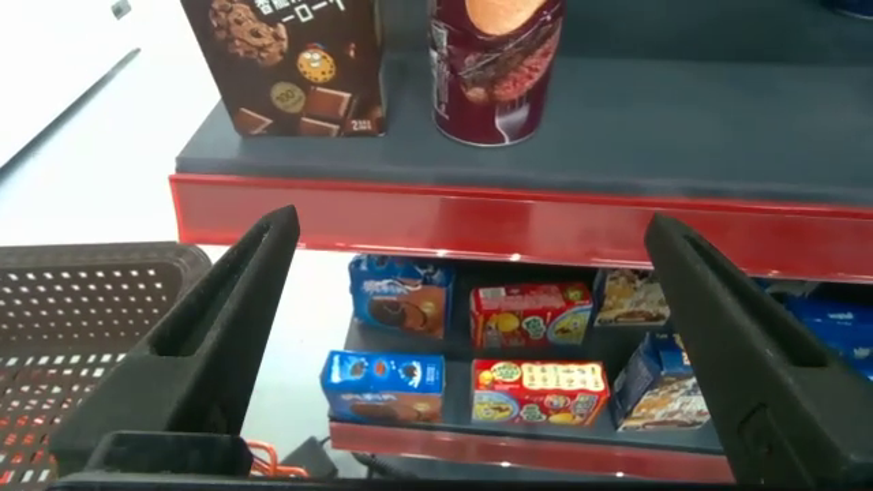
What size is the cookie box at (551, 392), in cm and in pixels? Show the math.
Physical size ≈ 15.1 cm
Endpoints: (473, 391), (608, 394)
Size in the image = √((608 − 473)² + (394 − 391)²) = 135 px
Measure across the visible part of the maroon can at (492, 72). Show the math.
Physical size ≈ 6.1 cm
Endpoints: (433, 72), (550, 72)
Size in the image = 550 − 433 = 117 px
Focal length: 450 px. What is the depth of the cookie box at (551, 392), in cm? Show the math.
Distance = focal length × physical size / size in the image = 450 × 15.1 / 135 = 50.3 cm
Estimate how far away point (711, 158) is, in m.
0.26
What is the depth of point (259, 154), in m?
0.25
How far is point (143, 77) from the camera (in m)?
1.91
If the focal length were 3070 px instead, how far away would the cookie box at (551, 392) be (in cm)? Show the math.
Distance = focal length × physical size / size in the image = 3070 × 15.1 / 135 = 343.4 cm
